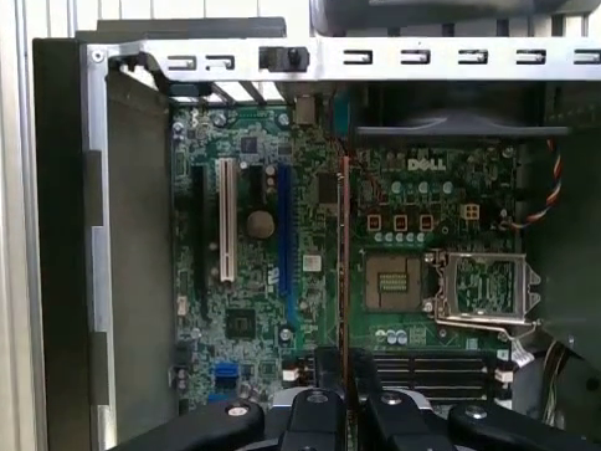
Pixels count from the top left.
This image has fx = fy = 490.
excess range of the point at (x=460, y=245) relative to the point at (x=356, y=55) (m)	0.160
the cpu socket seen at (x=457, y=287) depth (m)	0.349
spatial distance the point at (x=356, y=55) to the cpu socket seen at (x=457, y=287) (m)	0.216
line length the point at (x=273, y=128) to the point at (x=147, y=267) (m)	0.128
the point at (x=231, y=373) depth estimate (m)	0.358
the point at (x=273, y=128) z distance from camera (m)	0.347
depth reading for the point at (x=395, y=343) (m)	0.357
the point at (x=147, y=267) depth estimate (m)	0.317
